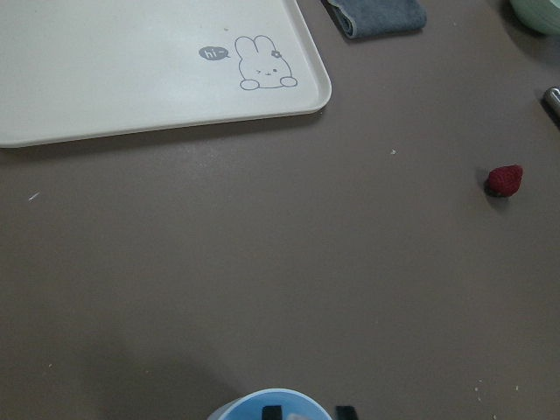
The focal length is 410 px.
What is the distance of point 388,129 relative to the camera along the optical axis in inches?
16.47

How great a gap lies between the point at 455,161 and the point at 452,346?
0.19 m

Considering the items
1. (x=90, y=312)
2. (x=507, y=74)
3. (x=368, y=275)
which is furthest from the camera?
(x=507, y=74)

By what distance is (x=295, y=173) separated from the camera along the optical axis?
1.186 feet

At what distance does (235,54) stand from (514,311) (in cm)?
35.9

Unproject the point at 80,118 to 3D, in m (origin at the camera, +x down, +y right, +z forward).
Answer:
(-0.072, -0.154, 0.314)

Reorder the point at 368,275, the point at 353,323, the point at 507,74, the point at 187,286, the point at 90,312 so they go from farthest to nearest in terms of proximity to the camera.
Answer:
the point at 507,74 > the point at 368,275 > the point at 353,323 > the point at 187,286 > the point at 90,312

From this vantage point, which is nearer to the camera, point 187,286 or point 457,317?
point 187,286

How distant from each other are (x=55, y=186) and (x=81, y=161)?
0.03 m

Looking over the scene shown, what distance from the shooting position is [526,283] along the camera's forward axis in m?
0.40

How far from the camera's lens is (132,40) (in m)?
0.36

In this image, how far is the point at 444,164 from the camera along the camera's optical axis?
426 millimetres

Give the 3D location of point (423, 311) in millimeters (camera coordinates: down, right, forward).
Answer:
(85, 124, 351)

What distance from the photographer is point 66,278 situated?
0.27 m

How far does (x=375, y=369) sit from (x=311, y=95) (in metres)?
0.25

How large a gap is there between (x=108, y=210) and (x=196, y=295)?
0.09m

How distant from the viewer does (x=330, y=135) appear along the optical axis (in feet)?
1.28

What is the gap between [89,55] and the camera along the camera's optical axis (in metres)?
0.34

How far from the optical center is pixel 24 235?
273 mm

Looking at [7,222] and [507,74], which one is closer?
[7,222]

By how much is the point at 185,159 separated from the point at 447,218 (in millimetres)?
256

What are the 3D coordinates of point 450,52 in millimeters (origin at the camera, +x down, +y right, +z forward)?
(-197, 209, 501)

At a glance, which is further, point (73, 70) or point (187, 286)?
point (73, 70)
